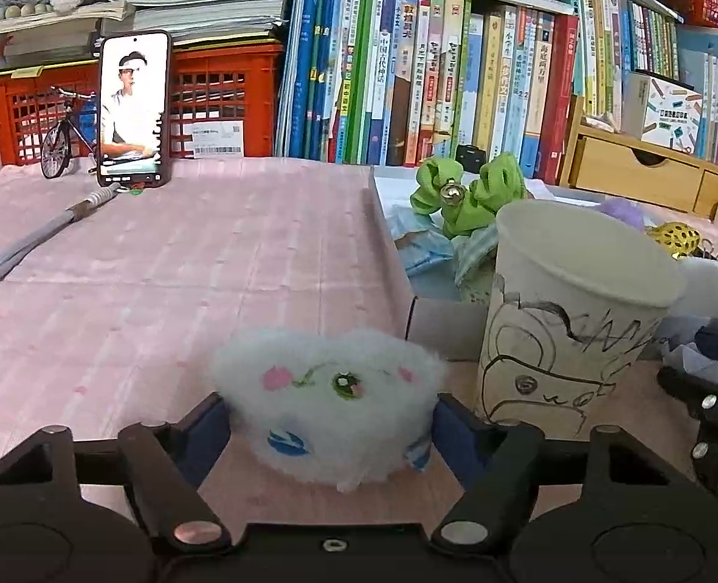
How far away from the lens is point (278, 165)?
471mm

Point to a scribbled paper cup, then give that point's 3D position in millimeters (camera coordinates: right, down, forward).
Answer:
[568, 334], at (68, 14, 136)

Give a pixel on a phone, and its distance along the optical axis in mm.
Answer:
(134, 108), 390 mm

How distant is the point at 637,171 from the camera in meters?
0.524

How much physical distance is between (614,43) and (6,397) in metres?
0.755

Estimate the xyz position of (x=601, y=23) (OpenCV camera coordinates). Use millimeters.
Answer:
(348, -375, 491)

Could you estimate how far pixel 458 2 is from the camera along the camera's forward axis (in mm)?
455

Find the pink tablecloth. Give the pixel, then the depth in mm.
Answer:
(155, 286), 255 mm

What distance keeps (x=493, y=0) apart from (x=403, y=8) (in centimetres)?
12.1

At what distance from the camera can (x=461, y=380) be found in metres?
0.210

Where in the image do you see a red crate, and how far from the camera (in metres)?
[226,96], 0.450 metres

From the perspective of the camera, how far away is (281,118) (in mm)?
487

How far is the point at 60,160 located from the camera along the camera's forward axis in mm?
428

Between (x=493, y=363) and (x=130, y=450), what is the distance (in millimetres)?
133

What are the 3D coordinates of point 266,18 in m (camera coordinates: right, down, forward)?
(-0.090, -0.275, 0.391)

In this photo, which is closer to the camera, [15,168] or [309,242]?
[309,242]

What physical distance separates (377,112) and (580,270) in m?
0.410

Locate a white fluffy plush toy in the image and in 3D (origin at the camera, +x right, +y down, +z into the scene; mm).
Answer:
(337, 393), at (-7, 32, 139)

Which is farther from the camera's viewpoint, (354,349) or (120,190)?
(120,190)

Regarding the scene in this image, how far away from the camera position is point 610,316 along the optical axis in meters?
0.125

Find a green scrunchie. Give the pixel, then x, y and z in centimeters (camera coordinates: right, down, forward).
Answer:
[470, 194], at (7.2, -6.2, 28.3)

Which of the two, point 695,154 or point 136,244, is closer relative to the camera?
point 136,244

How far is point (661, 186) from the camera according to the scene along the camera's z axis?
1.755 ft
